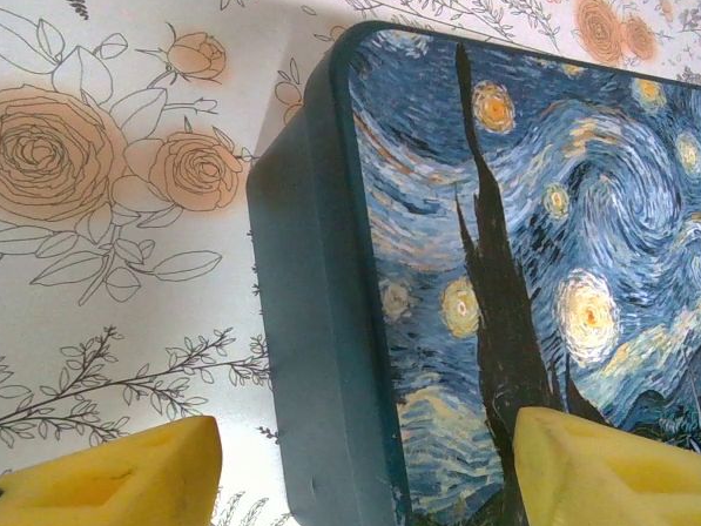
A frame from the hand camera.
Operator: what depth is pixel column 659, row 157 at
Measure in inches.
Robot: Roughly 5.2 inches.
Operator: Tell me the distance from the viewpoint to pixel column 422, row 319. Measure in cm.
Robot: Roughly 8.8 centimetres.
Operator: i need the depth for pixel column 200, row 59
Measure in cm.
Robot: Roughly 15.3 centimetres.
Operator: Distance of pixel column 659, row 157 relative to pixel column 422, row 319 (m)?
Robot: Roughly 0.099 metres.
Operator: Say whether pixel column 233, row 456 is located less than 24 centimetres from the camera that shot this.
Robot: Yes.
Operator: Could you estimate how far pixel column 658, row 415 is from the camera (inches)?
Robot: Roughly 4.6 inches.
